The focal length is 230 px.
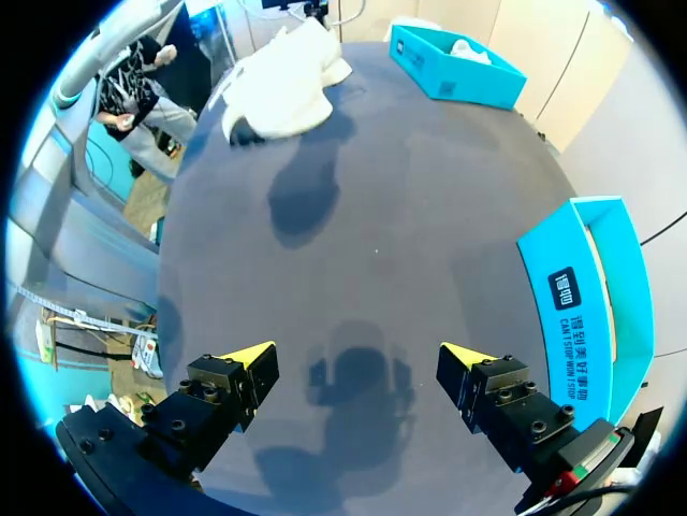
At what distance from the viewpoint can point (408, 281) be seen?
29.9cm

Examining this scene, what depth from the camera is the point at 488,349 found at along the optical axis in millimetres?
266

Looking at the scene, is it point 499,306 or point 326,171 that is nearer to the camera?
point 499,306

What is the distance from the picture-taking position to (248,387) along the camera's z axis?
0.245 feet

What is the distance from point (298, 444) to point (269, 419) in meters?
0.053

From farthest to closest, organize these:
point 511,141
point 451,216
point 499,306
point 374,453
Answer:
point 511,141, point 451,216, point 499,306, point 374,453

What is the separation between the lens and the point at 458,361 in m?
0.091

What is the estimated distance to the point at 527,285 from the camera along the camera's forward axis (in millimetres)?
294

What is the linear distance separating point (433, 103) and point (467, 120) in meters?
0.095

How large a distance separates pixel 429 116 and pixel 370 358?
1.627ft

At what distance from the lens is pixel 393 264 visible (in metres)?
0.306

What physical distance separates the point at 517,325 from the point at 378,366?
0.223 meters

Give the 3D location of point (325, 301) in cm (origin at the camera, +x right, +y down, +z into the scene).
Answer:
(-4.3, 4.8, 29.1)

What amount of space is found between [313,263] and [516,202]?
1.263 feet

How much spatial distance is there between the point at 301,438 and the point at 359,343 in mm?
160

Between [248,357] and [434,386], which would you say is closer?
[248,357]

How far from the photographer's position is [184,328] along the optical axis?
27.2 centimetres

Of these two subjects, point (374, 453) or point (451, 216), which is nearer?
point (374, 453)

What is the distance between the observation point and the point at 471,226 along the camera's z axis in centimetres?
32.5

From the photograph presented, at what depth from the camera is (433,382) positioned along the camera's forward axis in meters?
0.256

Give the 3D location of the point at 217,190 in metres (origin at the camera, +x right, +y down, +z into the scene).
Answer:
(-0.266, -0.139, 0.350)

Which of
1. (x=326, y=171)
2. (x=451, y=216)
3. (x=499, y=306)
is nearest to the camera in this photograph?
(x=499, y=306)

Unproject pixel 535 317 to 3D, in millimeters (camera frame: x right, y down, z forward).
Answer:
(287, 86, 277)
